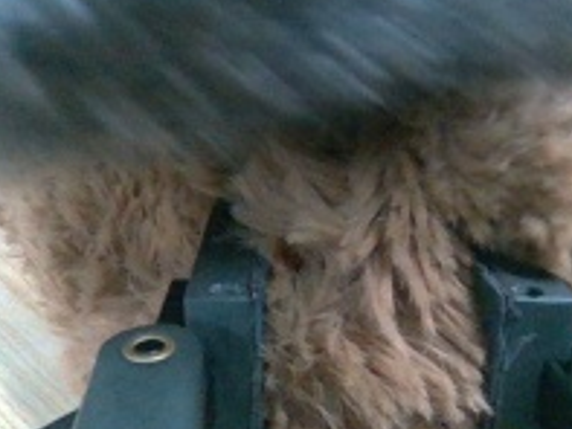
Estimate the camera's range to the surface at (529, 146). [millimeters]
81 millimeters

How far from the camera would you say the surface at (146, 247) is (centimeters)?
10.4 centimeters

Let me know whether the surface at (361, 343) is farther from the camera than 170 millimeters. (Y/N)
N

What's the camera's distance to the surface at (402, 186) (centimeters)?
8.5 centimeters

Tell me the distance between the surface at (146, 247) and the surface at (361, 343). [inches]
1.6 inches

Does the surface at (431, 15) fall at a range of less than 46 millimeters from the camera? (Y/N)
N

